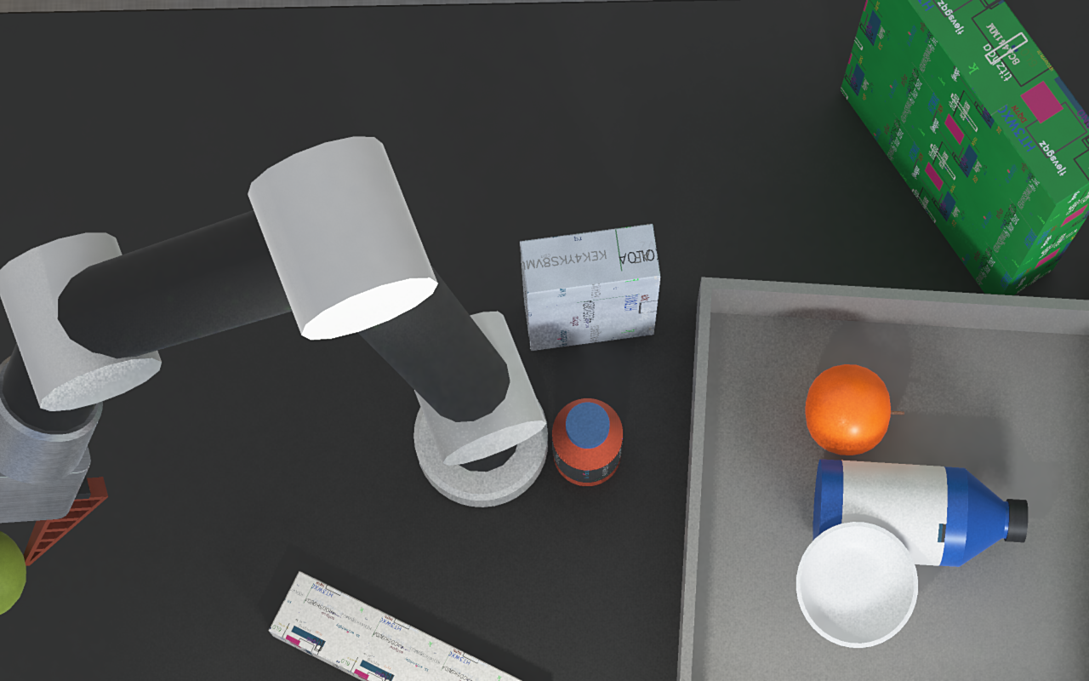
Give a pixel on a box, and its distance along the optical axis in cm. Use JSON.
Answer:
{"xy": [590, 286], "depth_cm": 193.0}

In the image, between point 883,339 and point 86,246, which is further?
point 883,339

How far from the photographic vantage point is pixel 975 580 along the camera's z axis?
2.05 m

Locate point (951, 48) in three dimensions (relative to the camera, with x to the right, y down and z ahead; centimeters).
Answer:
(26.1, -18.7, 185.4)

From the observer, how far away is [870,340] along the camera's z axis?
209.0 centimetres

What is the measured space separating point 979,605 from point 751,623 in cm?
16.2

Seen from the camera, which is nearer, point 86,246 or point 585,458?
point 86,246

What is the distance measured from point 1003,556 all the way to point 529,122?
0.47 metres

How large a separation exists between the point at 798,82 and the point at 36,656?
0.69m

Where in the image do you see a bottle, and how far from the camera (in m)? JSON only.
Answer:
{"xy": [587, 442], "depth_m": 1.971}

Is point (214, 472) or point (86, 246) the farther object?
point (214, 472)

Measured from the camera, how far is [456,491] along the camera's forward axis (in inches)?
80.22

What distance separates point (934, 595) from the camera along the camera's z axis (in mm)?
2048

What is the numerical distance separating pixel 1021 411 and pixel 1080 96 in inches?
9.60

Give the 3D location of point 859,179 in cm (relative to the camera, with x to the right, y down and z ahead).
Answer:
(23.2, -11.8, 212.1)

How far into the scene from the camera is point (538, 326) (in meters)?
2.02

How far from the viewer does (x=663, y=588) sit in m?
2.05

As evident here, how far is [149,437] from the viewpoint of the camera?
6.834ft

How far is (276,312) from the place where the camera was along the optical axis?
1.49m
